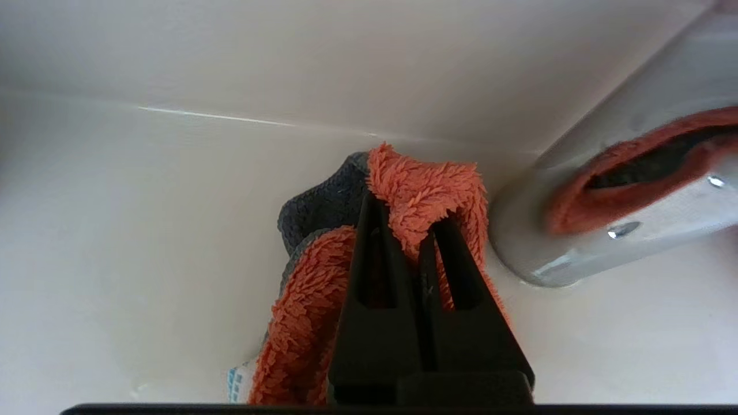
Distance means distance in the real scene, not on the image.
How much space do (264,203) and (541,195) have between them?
11.4 cm

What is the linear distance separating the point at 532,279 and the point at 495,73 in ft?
0.30

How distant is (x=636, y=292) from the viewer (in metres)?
0.18

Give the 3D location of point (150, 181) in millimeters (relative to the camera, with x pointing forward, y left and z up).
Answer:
(165, 97, 14)

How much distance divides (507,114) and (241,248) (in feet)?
0.45

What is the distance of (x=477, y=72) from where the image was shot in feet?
0.52

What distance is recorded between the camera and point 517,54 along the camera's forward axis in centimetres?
15.2

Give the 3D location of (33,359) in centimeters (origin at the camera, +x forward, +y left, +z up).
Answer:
(13.1, 11.9, -5.2)

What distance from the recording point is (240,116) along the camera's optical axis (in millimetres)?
179

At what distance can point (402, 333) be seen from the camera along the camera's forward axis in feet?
0.25

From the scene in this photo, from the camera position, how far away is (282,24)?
0.14 m

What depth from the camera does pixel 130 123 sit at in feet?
0.57

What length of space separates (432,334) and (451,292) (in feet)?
0.07

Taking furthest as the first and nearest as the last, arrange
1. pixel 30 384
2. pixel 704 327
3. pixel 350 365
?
pixel 704 327 → pixel 30 384 → pixel 350 365

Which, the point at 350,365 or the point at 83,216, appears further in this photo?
the point at 83,216

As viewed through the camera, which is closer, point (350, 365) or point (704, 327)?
point (350, 365)

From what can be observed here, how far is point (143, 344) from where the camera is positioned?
0.452 ft

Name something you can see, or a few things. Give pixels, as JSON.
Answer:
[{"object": "orange-red towel", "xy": [426, 184]}, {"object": "tap spout", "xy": [611, 191]}]
